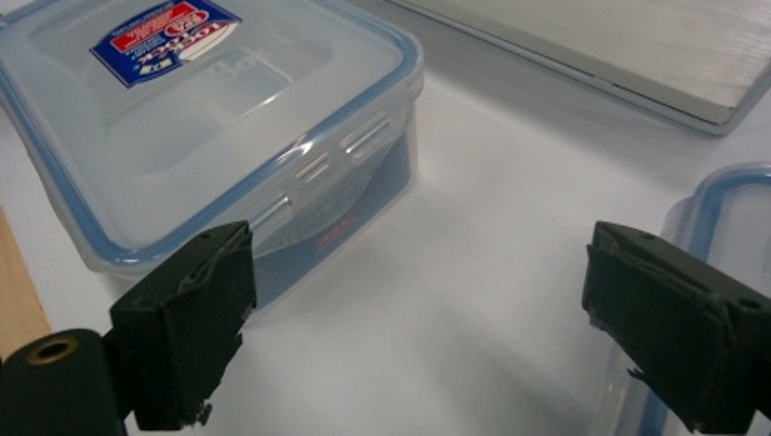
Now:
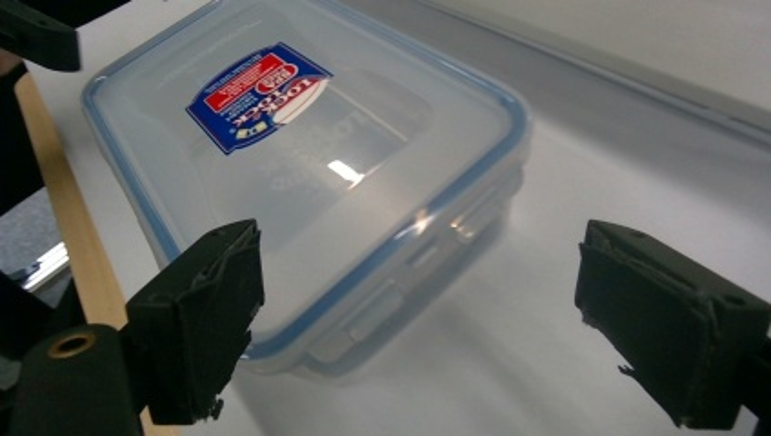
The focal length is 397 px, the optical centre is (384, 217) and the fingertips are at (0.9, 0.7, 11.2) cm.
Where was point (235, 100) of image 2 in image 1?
[142, 42]
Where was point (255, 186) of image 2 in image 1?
[154, 114]
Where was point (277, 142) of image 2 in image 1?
[179, 77]
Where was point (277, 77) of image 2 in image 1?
[187, 21]
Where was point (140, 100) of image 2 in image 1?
[42, 44]
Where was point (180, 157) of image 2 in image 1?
[80, 91]
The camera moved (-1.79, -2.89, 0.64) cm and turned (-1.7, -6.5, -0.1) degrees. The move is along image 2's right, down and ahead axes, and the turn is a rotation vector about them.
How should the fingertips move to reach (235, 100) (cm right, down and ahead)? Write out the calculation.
In image 1: (142, 42)
Lens distortion: small
With the camera's turn undone = (142, 42) rotated by (1.7, 6.5, 0.1) degrees = (198, 38)
Parallax in y = 38 - 100 = -62 px
Pixels from centre = 38 - 217 = -179 px
Depth = (focal length × move down - pixels from centre × move ahead) / parallax = (397 × (-2.89) - (-179) × 0.64) / (-62) = (-1147.33 - (-114.56)) / (-62) = -1032.77 / (-62) = 16.7 cm
Right of the camera = (x - centre x) × depth / focal length = (235 - 384) × 16.7 / 397 = -6.3 cm
Down from the camera = (y - centre y) × depth / focal length = (100 - 217) × 16.7 / 397 = -4.9 cm
Offset = (right, down, depth) - fingertips = (-6.3, -4.9, 16.7) - (0.9, 0.7, 11.2) = (-7.2, -5.6, 5.5) cm
If I closed now, would that point be between the fingertips? no
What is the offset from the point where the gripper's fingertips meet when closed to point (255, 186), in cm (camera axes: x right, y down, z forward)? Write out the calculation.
In image 1: (154, 114)
Lens distortion: small
With the camera's turn undone = (154, 114) rotated by (1.7, 6.5, 0.1) degrees = (209, 107)
Parallax in y = 107 - 186 = -79 px
Pixels from centre = 107 - 217 = -110 px
Depth = (focal length × move down - pixels from centre × move ahead) / parallax = (397 × (-2.89) - (-110) × 0.64) / (-79) = (-1147.33 - (-70.4)) / (-79) = -1076.93 / (-79) = 13.6 cm
Right of the camera = (x - centre x) × depth / focal length = (255 - 384) × 13.6 / 397 = -4.4 cm
Down from the camera = (y - centre y) × depth / focal length = (186 - 217) × 13.6 / 397 = -1.1 cm
Offset = (right, down, depth) - fingertips = (-4.4, -1.1, 13.6) - (0.9, 0.7, 11.2) = (-5.3, -1.8, 2.4) cm
If I closed now, would that point be between the fingertips? no
